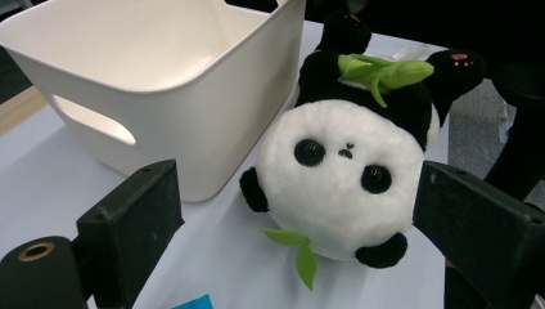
Estimate the camera's range to point [507, 219]. Report lengths in millimetres. Tell me briefly.
Answer: Close to 65 mm.
From where the camera stands, is point [255, 93] or point [293, 211] closer? Tell me briefly.
Answer: Closer: point [293, 211]
Please report the distance between the lens and point [526, 211]. Report lengths in millimetres. Answer in a sentence.
Answer: Point [526, 211] sits about 64 mm away.
How far off is point [188, 108] from whoever took this picture, in millimetres? Tell me briefly.
Answer: 182 mm or so.
What distance is point [197, 14] from the camera at, in millimetres? Tell me briefly.
Answer: Maybe 369 mm.
I'd like to know the distance between point [255, 93] and point [526, 211]. Report lengths in millimetres. Tell me briefly.
Answer: Roughly 227 mm.
